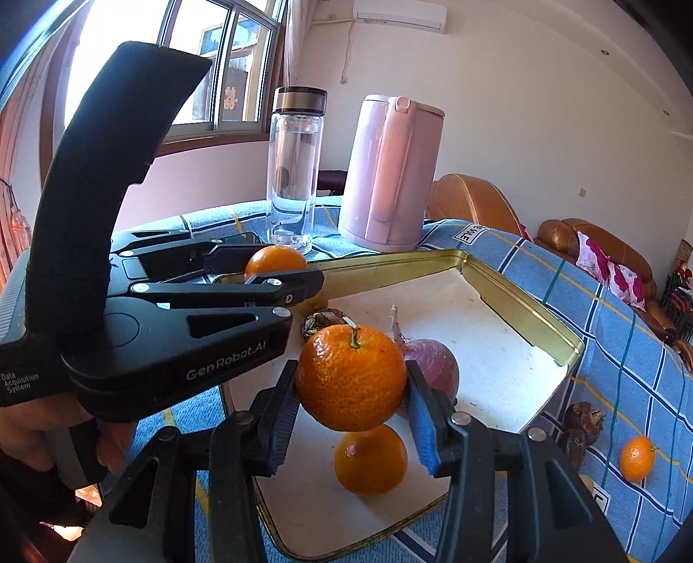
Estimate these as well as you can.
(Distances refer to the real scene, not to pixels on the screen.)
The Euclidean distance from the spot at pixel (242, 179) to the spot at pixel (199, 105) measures 0.607 m.
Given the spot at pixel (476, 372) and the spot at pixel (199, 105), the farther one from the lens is the spot at pixel (199, 105).
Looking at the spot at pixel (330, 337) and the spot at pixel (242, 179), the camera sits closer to the spot at pixel (330, 337).
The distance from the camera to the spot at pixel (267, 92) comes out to 1.540 m.
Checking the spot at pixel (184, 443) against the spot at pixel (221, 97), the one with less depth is the spot at pixel (184, 443).
